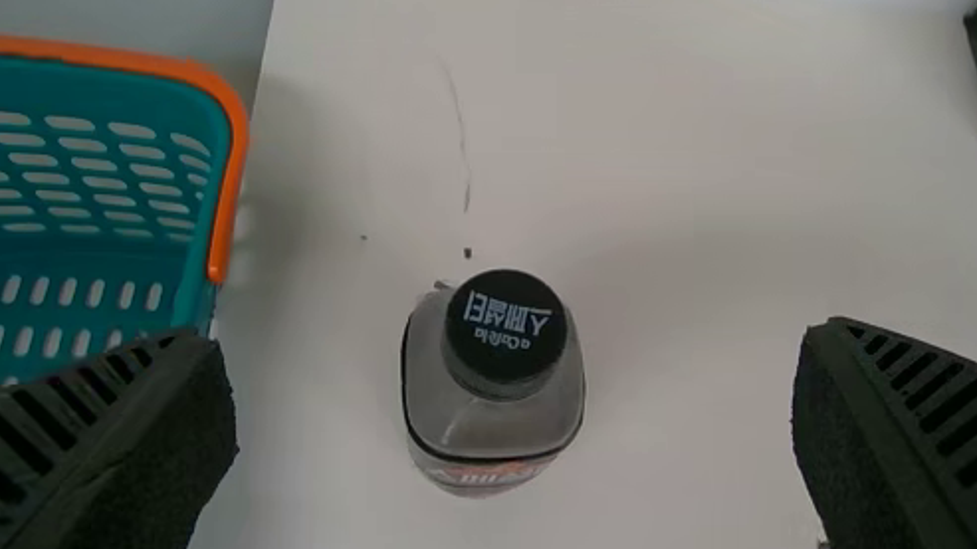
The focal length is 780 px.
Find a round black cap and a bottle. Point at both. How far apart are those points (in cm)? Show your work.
Round black cap: at (508, 320), depth ≈ 24.2 cm
Bottle: at (490, 359), depth ≈ 23.6 cm
Difference in the image plane ≈ 1.3 cm
Depth difference = 24.2 - 23.6 = 0.6 cm
Straight-line distance = sqrt(difference in the image plane^2 + depth difference^2) = sqrt(1.3^2 + 0.6^2) = 1.4 cm
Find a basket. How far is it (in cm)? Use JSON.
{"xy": [88, 161], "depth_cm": 46.0}
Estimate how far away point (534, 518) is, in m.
0.379
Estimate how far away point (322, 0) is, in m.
0.482
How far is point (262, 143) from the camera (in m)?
0.437
